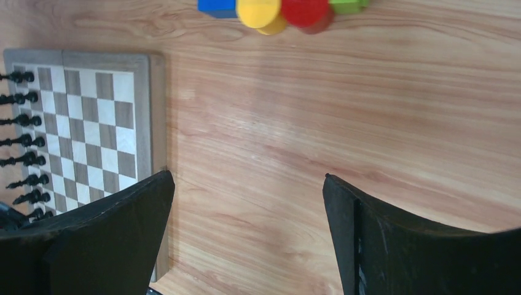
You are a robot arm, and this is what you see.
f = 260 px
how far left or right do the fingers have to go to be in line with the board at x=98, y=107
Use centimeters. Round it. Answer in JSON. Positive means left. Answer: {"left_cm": 19}
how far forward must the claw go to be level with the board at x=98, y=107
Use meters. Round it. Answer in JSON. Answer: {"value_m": 0.16}
